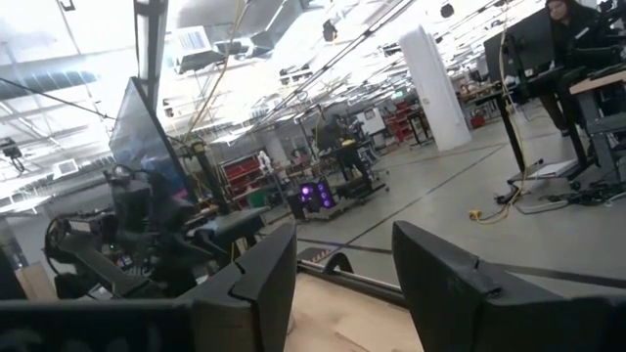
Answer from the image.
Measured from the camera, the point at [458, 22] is 517 cm away.
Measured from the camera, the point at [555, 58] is 235 cm away.
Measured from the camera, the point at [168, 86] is 457 cm away.
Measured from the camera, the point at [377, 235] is 337 cm away.
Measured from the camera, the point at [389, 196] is 464 cm away.
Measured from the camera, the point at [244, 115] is 529 cm away.
